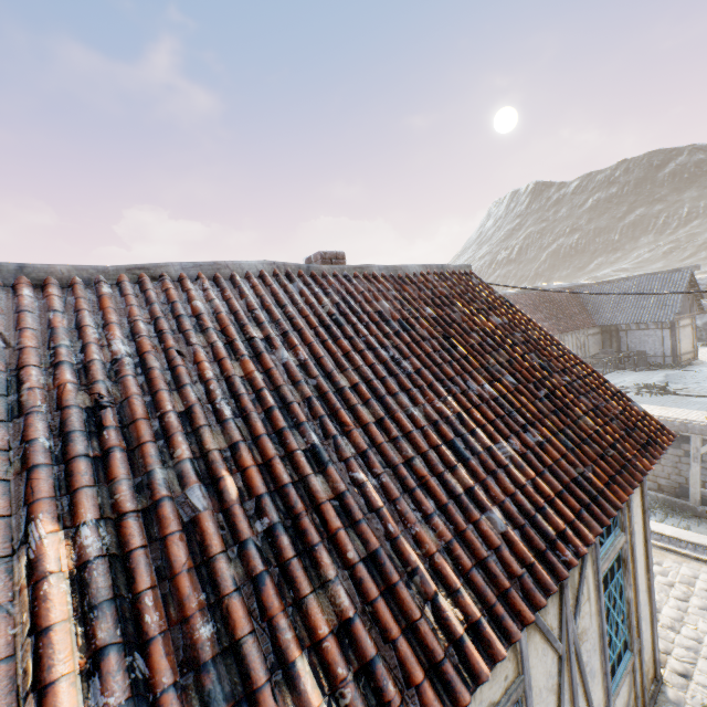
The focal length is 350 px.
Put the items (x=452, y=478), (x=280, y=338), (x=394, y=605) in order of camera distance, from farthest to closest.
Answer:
(x=280, y=338)
(x=452, y=478)
(x=394, y=605)

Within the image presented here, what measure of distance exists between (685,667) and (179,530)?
689cm

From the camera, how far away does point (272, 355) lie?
3.49 meters

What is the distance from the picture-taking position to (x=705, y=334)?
2948 cm

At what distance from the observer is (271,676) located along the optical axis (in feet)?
5.84

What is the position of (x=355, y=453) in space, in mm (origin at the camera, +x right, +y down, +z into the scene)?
(14, 838, 2963)

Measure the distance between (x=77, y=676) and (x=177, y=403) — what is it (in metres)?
1.58

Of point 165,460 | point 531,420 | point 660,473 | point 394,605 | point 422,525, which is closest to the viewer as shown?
point 394,605

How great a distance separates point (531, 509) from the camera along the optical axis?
310 cm

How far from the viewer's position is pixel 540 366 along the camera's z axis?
17.0 feet

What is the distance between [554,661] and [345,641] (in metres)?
2.08

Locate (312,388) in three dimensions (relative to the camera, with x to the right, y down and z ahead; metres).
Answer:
(-0.39, 0.33, 3.34)

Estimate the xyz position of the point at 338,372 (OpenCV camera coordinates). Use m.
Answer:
(-0.15, 0.20, 3.61)

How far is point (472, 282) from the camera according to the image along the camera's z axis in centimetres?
671

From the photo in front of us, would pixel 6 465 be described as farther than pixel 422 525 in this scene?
No

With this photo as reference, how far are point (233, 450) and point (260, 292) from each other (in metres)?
2.08

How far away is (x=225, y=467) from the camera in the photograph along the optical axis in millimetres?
2475

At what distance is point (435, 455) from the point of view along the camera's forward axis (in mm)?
3248

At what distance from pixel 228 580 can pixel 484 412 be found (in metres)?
2.96

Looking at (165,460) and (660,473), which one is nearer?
(165,460)

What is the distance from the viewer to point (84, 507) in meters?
2.00

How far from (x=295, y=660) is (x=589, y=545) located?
266cm
